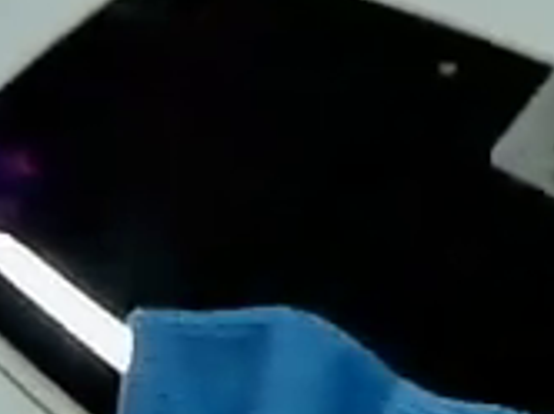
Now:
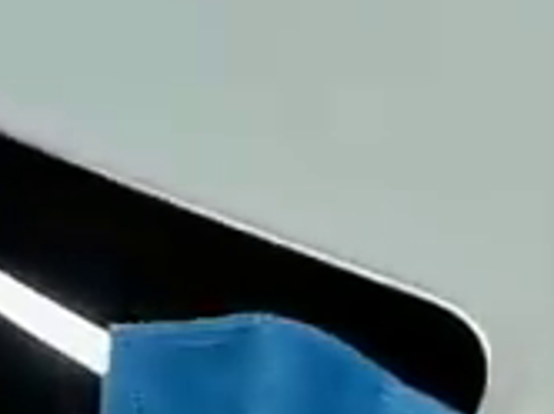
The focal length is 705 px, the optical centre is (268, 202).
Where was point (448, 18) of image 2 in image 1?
out of view
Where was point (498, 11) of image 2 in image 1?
out of view
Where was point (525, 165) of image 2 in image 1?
out of view
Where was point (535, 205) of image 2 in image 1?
out of view
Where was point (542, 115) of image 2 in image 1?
out of view
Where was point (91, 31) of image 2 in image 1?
out of view
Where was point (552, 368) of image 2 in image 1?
out of view
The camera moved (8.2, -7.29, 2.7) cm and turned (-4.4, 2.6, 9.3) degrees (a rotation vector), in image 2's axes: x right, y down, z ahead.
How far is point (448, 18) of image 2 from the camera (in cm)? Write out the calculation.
In image 1: out of view, so can't triangulate
Depth by eye ≈ 20.1 cm
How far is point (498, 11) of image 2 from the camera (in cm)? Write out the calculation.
In image 1: out of view, so can't triangulate
Depth by eye ≈ 19.9 cm
